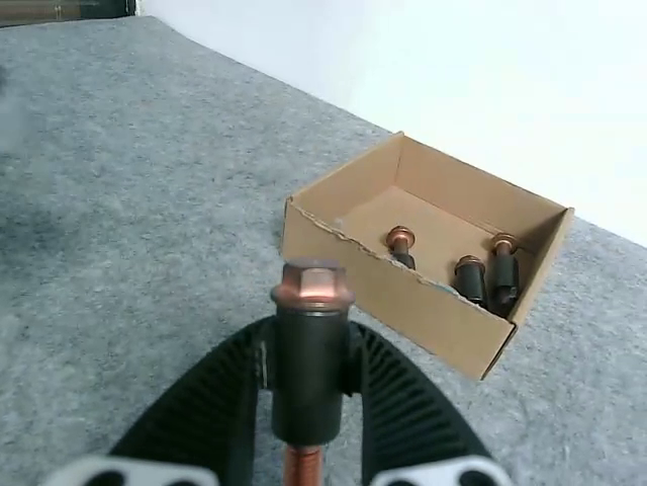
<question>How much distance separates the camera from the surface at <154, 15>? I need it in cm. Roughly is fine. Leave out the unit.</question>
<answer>67</answer>
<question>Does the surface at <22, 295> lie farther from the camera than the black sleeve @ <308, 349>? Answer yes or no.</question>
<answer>yes</answer>
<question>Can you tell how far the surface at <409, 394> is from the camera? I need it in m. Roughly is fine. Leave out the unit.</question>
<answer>0.10</answer>
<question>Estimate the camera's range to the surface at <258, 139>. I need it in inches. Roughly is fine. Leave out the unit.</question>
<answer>17</answer>
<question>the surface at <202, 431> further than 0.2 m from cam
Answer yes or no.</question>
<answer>no</answer>
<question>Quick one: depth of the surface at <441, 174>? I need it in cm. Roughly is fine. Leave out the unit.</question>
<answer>38</answer>
